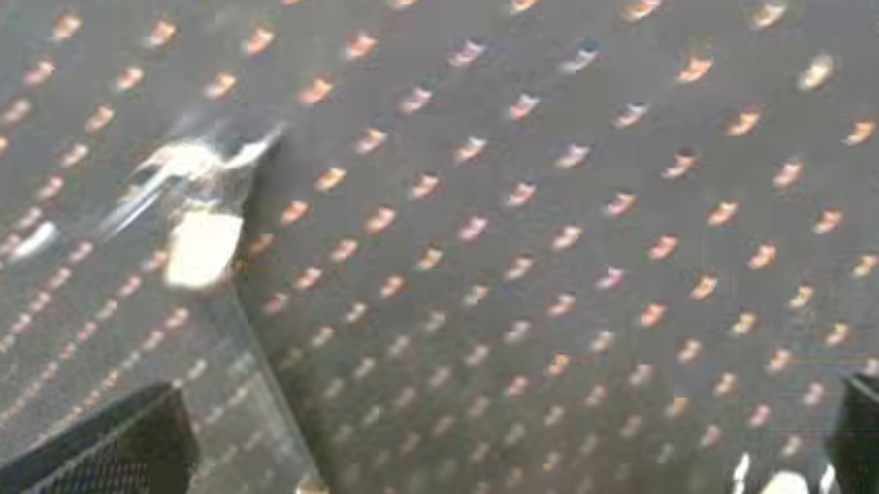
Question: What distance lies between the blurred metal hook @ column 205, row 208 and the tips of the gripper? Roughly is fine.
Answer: Roughly 12 centimetres

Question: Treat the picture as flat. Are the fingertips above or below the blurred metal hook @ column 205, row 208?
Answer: Below

